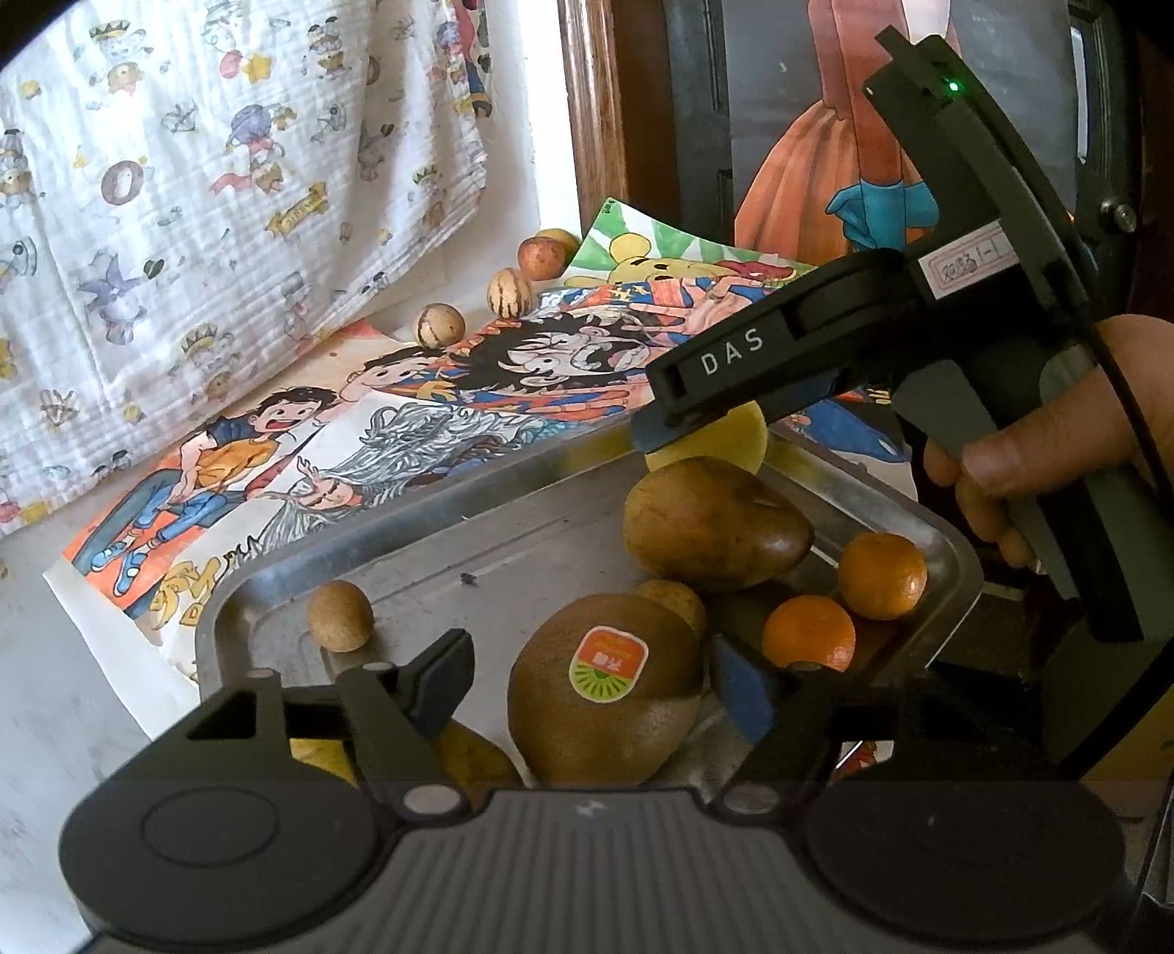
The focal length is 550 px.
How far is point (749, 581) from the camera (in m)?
0.197
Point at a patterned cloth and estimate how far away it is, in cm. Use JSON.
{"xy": [221, 177], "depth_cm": 29.5}
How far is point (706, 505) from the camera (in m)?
0.192
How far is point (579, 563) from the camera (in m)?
0.231
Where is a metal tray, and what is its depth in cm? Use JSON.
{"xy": [486, 551], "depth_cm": 23.9}
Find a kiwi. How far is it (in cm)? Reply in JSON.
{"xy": [588, 720], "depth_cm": 11.9}
